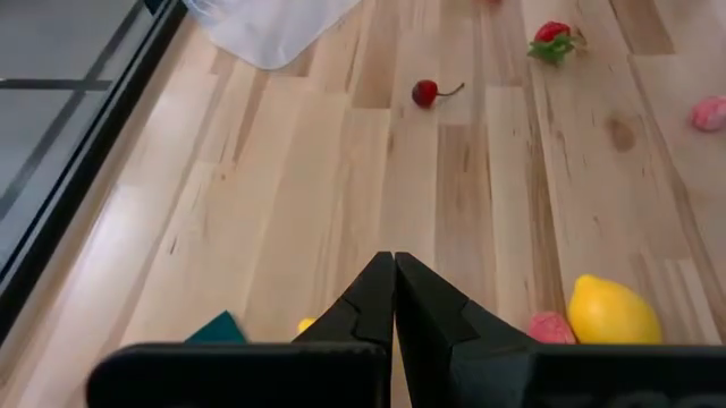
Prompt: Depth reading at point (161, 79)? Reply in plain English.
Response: It's roughly 40 cm from the lens.

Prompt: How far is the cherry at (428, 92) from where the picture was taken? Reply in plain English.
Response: 33 cm.

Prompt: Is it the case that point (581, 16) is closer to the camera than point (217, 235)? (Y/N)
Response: N

